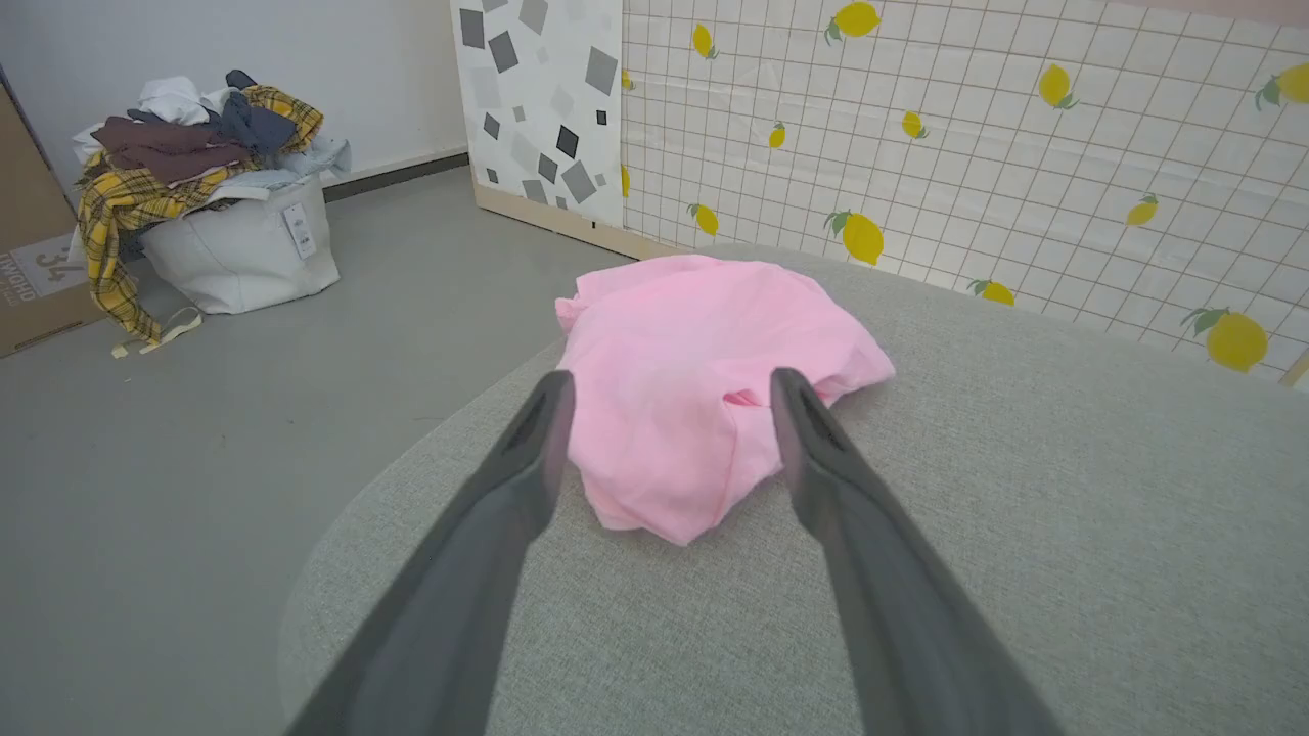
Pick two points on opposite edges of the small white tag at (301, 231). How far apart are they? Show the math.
Actual span ≈ 10.5 cm
Edge pixels: (291, 207), (311, 255)
Apparent span = √((311 - 291)² + (255 - 207)²) = 52 px
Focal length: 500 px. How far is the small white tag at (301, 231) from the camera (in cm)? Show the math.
Depth = focal length × actual span / apparent span = 500 × 10.5 / 52 = 101.0 cm
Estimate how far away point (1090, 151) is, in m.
0.72
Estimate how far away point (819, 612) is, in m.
0.21
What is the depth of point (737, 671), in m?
0.20
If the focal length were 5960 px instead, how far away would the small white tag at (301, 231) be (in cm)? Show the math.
Depth = focal length × actual span / apparent span = 5960 × 10.5 / 52 = 1203.5 cm
